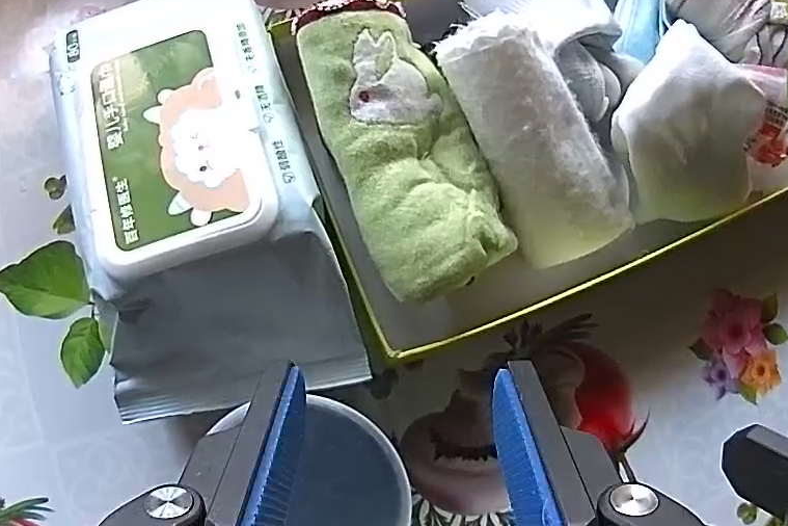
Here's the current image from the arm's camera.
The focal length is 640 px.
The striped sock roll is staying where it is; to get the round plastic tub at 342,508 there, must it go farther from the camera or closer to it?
farther

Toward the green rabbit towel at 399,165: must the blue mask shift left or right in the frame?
left

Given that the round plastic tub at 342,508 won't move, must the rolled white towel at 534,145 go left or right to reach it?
left

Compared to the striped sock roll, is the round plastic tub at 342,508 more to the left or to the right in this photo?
left

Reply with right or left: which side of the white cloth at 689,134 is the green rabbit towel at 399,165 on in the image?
left

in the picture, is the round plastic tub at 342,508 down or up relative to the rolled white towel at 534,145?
down

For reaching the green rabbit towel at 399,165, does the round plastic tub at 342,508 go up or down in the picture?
up

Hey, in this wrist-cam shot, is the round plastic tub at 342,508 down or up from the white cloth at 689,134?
down

